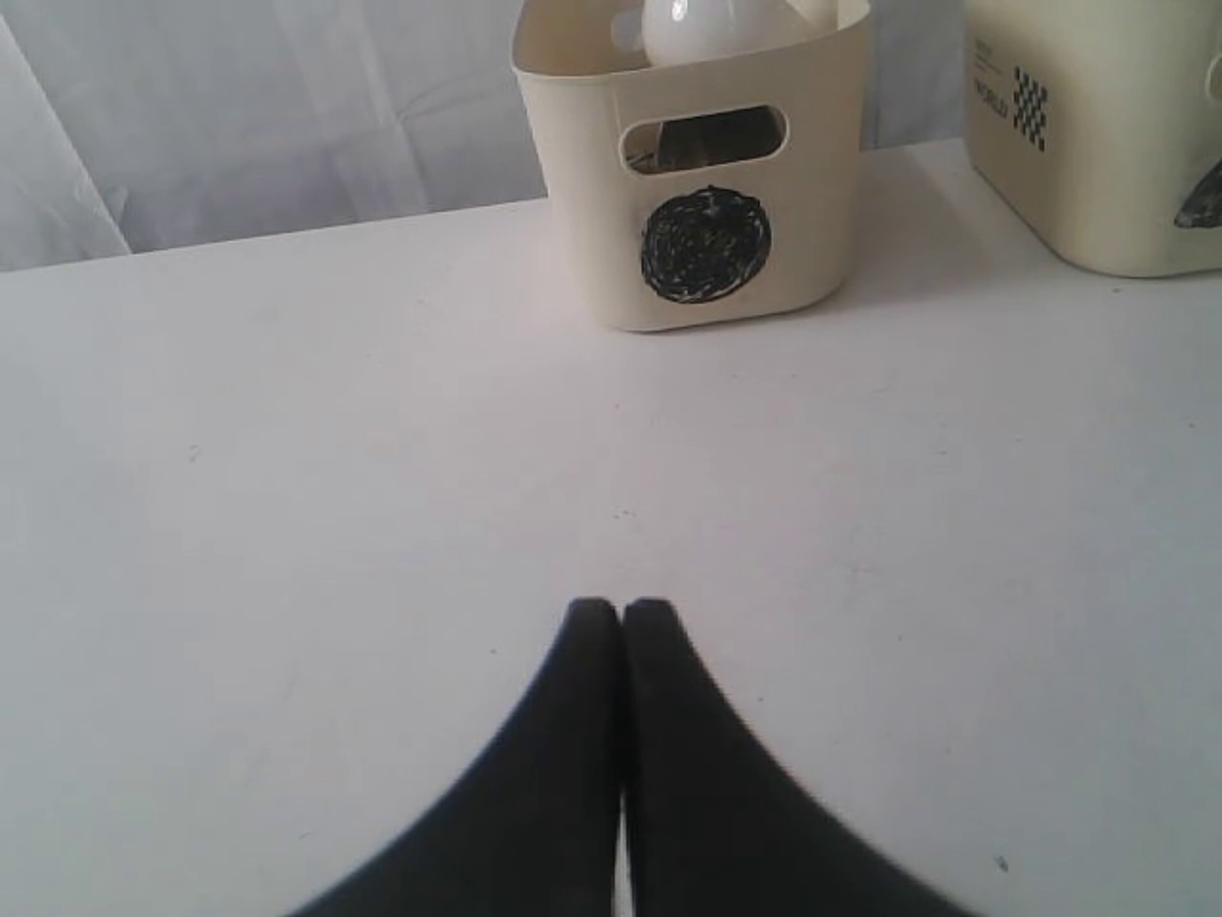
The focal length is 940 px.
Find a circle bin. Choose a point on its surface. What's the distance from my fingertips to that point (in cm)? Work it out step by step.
Where the fingertips would meet: pixel (621, 667), depth ~ 12.0 cm
Circle bin: pixel (722, 224), depth ~ 46.5 cm
Forward = object depth - fingertip depth = 46.5 - 12.0 = 34.5 cm
Right of the fingertips ~ 5.5 cm
Down from the fingertips ~ -12.7 cm
Total distance = sqrt(forward**2 + right**2 + down**2) = sqrt(34.5**2 + 5.5**2 + (-12.7)**2) = 37.2 cm
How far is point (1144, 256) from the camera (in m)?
0.473
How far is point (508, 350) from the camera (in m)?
0.527
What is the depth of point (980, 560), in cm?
34.4
